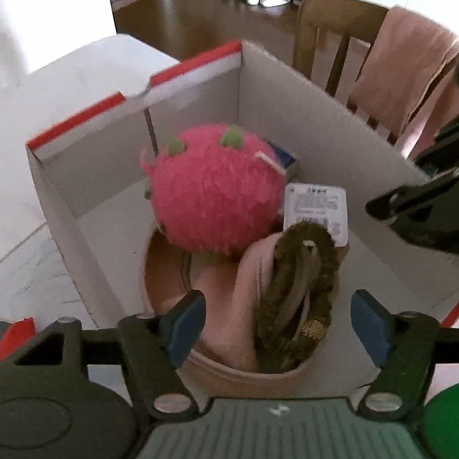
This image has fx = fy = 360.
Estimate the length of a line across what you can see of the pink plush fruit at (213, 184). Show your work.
Physical size ~ 8.7 cm
Endpoints: (180, 134), (252, 243)
Apparent size = sqrt((252 - 180)**2 + (243 - 134)**2) = 131 px
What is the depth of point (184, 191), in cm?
21.4
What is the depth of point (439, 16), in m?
1.394
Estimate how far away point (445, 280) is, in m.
0.251
